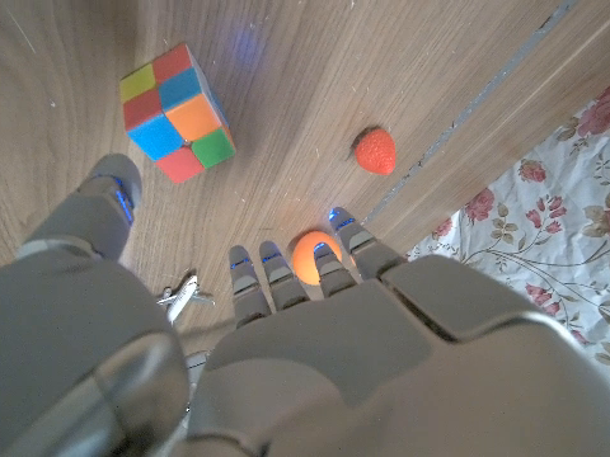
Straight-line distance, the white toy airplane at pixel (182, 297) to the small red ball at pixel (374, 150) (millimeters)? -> About 318 mm.
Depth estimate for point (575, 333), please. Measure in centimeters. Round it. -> Estimated at 48 cm.
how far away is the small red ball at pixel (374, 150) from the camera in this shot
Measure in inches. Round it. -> 12 in, roughly.
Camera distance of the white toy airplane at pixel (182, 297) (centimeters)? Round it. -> Its depth is about 40 cm.
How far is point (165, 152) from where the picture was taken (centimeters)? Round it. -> Somewhere near 18 cm.
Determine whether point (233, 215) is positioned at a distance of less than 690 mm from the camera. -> Yes
